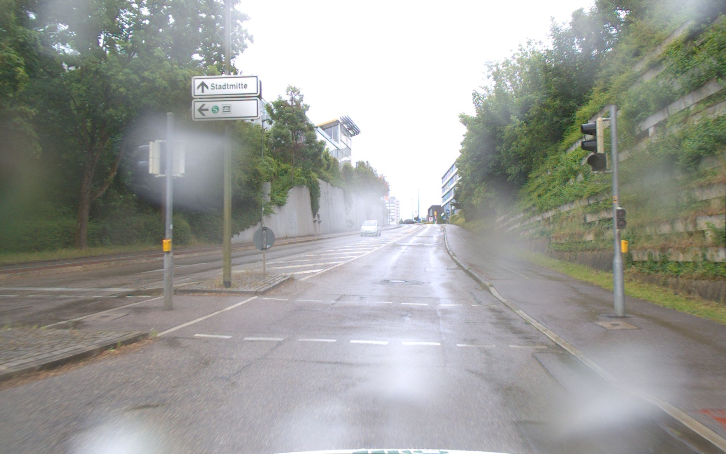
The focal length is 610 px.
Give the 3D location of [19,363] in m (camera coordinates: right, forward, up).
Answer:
(-3.34, 5.84, -1.27)

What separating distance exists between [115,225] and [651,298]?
26.0 metres

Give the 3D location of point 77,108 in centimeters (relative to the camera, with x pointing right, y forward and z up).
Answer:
(-1262, 2647, 477)

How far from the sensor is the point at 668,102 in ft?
51.9

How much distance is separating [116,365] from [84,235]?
2166 cm

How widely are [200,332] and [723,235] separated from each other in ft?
30.8

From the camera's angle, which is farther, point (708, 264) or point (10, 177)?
point (10, 177)

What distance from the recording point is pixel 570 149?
1102 inches

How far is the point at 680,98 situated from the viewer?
49.1ft

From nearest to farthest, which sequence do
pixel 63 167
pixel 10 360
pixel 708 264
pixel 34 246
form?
pixel 10 360 → pixel 708 264 → pixel 34 246 → pixel 63 167

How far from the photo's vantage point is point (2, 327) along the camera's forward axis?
8.87 meters

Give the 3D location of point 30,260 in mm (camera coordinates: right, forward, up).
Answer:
(-11999, 21609, -1238)

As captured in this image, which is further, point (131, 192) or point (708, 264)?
point (131, 192)

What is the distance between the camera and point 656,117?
53.9 feet

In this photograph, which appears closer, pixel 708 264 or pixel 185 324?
pixel 185 324

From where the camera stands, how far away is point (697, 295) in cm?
1156

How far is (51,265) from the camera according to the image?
2078 cm

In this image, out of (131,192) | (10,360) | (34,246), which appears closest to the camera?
(10,360)

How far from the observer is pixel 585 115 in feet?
86.9

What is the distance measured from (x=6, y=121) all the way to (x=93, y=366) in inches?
619

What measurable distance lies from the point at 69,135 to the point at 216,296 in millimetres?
20837

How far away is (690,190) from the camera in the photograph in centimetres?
1264

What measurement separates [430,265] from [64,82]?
15.6 meters
